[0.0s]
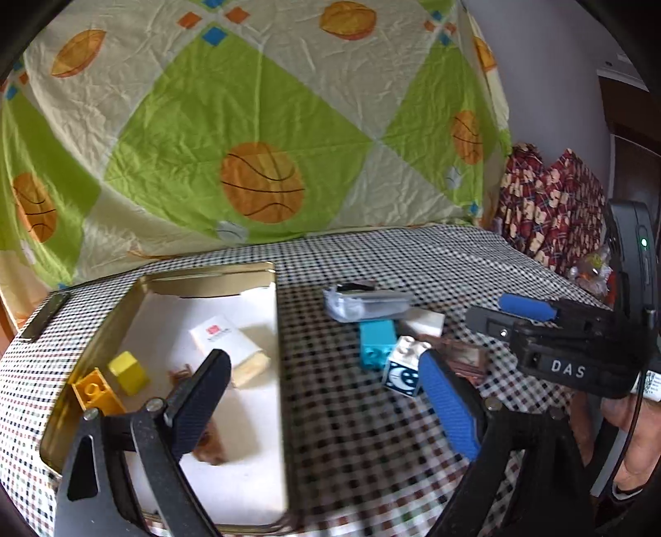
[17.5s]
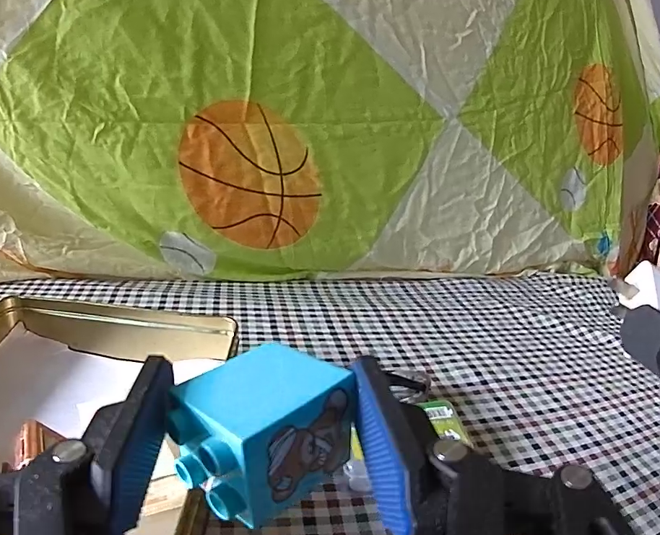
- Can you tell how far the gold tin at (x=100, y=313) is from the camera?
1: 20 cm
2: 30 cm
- 2: 30 cm
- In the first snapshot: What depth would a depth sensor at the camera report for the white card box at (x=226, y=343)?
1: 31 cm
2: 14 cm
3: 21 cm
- 3: 21 cm
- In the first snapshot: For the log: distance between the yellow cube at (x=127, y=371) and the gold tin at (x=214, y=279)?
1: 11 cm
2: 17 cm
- 2: 17 cm
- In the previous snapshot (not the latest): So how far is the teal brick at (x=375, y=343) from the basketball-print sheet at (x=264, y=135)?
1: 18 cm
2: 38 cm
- 2: 38 cm
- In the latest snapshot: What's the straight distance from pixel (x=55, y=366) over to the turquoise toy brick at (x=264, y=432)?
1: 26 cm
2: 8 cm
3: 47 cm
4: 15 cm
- 1: 26 cm
